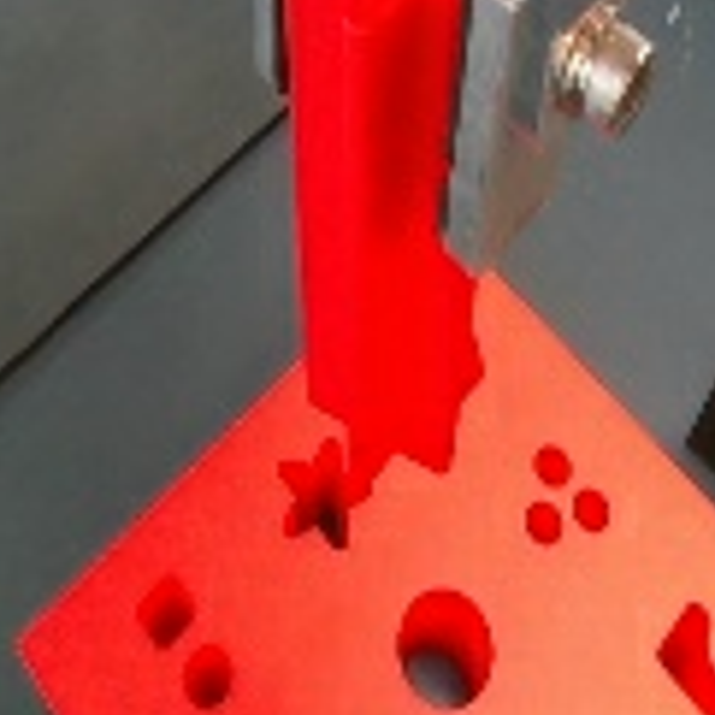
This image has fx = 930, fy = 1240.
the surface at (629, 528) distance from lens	36.9cm
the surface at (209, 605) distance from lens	34.9cm
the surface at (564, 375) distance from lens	39.7cm
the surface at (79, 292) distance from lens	45.4cm
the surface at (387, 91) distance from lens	13.8cm
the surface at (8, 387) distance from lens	44.1cm
